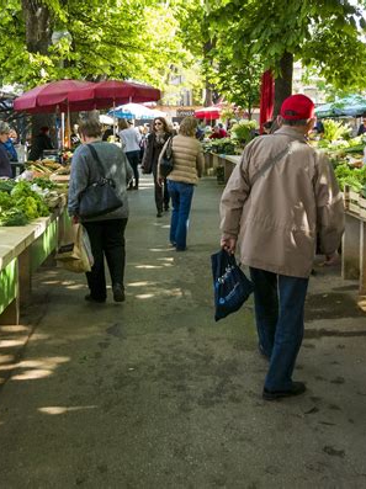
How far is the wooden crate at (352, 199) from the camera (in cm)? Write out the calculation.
Opposite edges: (349, 186), (349, 211)
Actual span ≈ 24.7 cm
Span in the image = 211 - 186 = 25 px
Focal length ≈ 750 px
Distance = focal length × actual span / span in the image = 750 × 24.7 / 25 = 741.0 cm
